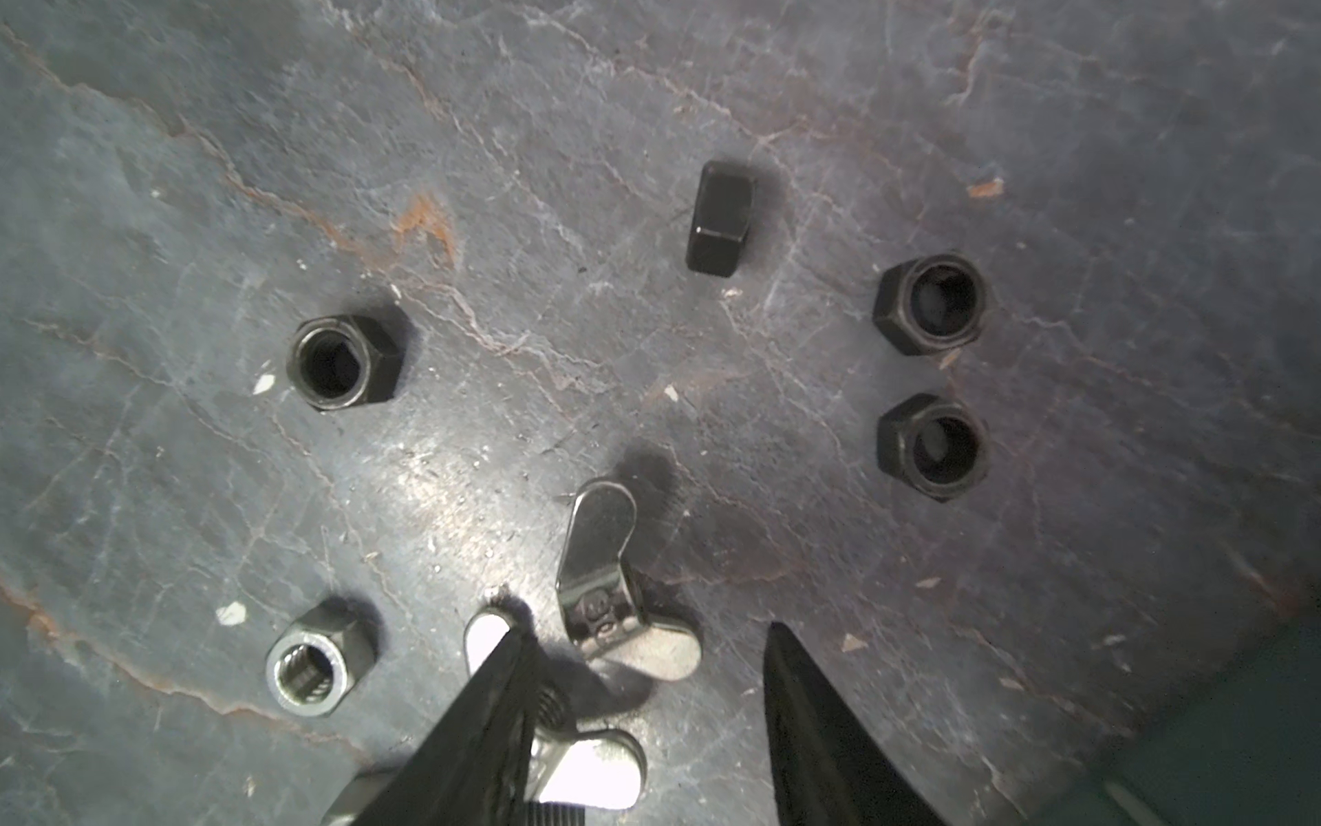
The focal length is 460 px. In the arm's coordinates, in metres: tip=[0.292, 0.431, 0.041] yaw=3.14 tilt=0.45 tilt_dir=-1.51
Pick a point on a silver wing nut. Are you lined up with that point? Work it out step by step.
Silver wing nut: at (604, 572)
Going straight down, the gripper lands at: (647, 612)
Error right in the picture ≈ -0.010 m
Error up in the picture ≈ 0.011 m
Picture right, in the arm's axes = (cos(yaw), sin(yaw)) = (cos(3.14), sin(3.14)) = (-1.000, 0.002)
Picture up, in the arm's axes = (-sin(yaw), cos(yaw)) = (-0.002, -1.000)
Move = error right × picture right + error up × picture up = -0.010 × (-1.000, 0.002) + 0.011 × (-0.002, -1.000) = (0.010, -0.011) m
Target = tip + move = (0.292, 0.431) + (0.010, -0.011) = (0.302, 0.420) m
Length of the move = √(0.010² + (-0.011)²) = 0.015 m
Lined up (within 0.02 m)? 0.015 < 0.02, so yes
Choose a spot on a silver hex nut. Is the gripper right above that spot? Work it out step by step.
Silver hex nut: at (307, 668)
Going straight down, the gripper lands at: (647, 612)
Error right in the picture ≈ -0.086 m
Error up in the picture ≈ -0.014 m
Picture right, in the arm's axes = (cos(yaw), sin(yaw)) = (cos(3.14), sin(3.14)) = (-1.000, 0.002)
Picture up, in the arm's axes = (-sin(yaw), cos(yaw)) = (-0.002, -1.000)
Move = error right × picture right + error up × picture up = -0.086 × (-1.000, 0.002) + (-0.014) × (-0.002, -1.000) = (0.086, 0.014) m
Target = tip + move = (0.292, 0.431) + (0.086, 0.014) = (0.378, 0.445) m
Length of the move = √(0.086² + 0.014²) = 0.087 m
Lined up (within 0.02 m)? 0.087 ≥ 0.02, so no
